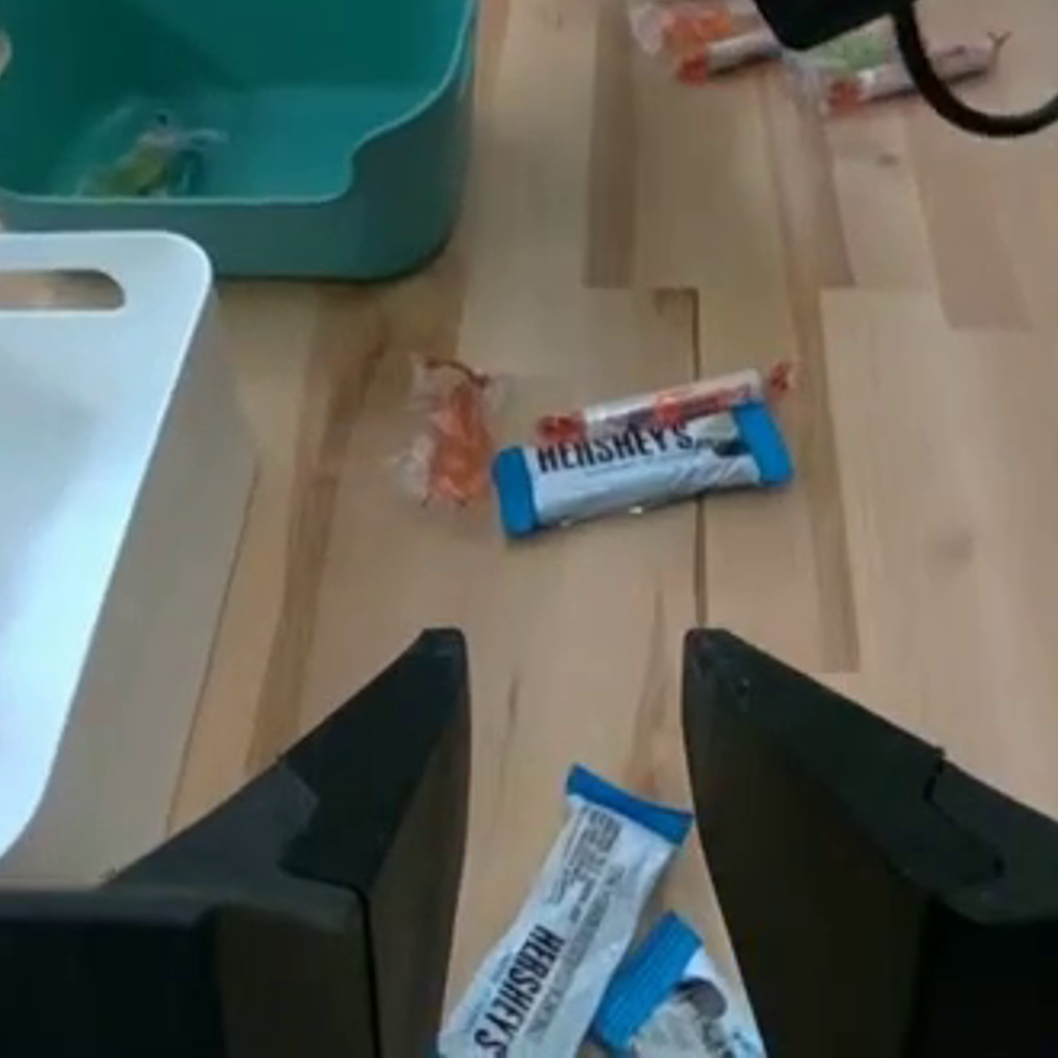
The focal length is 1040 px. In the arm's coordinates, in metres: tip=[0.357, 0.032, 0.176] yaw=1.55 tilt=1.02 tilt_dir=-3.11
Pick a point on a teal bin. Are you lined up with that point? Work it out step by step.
Teal bin: pixel (270, 30)
Going straight down, the gripper lands at: (596, 1018)
Gap right in the picture ≈ -0.116 m
Gap up in the picture ≈ 0.388 m
Picture right, in the arm's axes = (cos(yaw), sin(yaw)) = (cos(1.55), sin(1.55)) = (0.021, 1.000)
Picture up, in the arm's axes = (-sin(yaw), cos(yaw)) = (-1.000, 0.021)
Move = gap right × picture right + gap up × picture up = -0.116 × (0.021, 1.000) + 0.388 × (-1.000, 0.021) = (-0.390, -0.108) m
Target = tip + move = (0.357, 0.032) + (-0.390, -0.108) = (-0.033, -0.076) m
Distance to move = √((-0.390)² + (-0.108)²) = 0.405 m
Lined up (within 0.02 m)? 0.405 ≥ 0.02, so no
